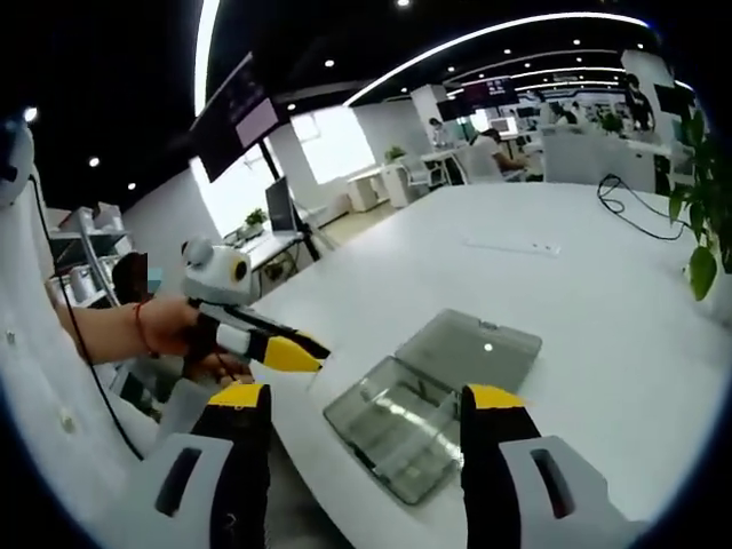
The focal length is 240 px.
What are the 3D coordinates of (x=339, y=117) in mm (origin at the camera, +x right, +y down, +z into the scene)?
(-658, -3861, 4794)

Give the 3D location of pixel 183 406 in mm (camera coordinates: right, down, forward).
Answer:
(-235, 163, 212)

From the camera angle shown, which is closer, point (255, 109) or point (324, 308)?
point (324, 308)

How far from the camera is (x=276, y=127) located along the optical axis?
668mm

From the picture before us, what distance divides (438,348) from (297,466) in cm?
24.5

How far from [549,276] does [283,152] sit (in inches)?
208.88

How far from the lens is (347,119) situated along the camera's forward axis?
193.01 inches

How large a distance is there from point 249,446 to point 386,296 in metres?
0.440

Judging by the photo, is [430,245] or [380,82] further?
[380,82]

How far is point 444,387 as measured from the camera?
0.763ft

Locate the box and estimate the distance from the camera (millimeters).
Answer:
(429, 394), 260 millimeters

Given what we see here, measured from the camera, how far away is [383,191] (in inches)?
189.64

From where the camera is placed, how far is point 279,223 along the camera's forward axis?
3.295 ft

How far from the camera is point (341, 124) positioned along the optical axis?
4.860 metres

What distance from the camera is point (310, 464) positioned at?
23.1 cm

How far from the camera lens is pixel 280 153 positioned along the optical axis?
14.404 ft

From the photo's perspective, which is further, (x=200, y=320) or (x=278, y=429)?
(x=278, y=429)

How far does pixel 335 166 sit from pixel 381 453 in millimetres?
5558
